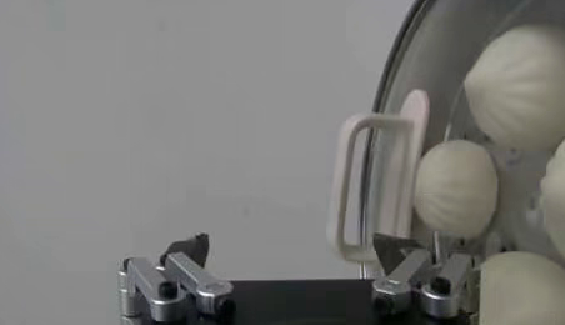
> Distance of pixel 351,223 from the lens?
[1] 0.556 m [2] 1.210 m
1
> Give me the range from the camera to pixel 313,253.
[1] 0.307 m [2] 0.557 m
2
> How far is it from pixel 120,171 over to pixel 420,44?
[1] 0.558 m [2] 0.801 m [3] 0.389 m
3
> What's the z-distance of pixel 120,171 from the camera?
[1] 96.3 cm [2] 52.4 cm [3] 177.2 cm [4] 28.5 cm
2
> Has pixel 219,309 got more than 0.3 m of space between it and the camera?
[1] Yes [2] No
2
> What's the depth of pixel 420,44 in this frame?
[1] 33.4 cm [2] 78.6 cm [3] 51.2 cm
1
